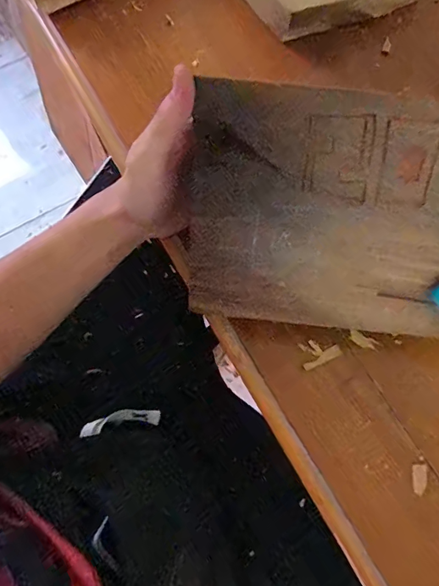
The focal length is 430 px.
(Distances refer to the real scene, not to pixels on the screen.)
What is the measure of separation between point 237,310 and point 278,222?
0.213 ft

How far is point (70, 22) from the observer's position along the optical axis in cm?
41.2

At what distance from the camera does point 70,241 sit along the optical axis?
0.31 m

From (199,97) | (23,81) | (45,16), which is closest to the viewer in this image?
(199,97)

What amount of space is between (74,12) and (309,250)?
1.119 feet

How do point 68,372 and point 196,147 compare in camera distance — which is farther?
point 68,372

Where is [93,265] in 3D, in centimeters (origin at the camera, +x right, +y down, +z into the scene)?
(-9.3, -2.1, 32.5)

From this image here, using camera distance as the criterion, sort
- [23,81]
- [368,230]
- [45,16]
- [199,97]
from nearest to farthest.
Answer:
[199,97]
[368,230]
[45,16]
[23,81]

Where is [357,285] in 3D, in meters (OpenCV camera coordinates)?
(0.087, -0.005, 0.268)

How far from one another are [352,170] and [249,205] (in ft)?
0.20

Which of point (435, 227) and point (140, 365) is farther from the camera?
point (140, 365)

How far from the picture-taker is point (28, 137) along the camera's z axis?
132.4cm

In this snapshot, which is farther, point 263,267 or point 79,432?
point 79,432

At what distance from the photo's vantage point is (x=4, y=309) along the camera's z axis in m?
0.32

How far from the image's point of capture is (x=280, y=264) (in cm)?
26.6

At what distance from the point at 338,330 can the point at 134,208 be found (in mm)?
168

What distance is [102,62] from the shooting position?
46.8cm

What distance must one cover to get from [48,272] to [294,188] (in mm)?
187

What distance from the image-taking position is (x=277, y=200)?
0.818 feet

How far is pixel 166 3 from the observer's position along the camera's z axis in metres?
0.44

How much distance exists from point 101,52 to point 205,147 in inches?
11.69

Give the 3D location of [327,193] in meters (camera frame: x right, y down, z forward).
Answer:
(0.063, -0.058, 0.245)

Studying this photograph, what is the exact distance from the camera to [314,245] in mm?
260
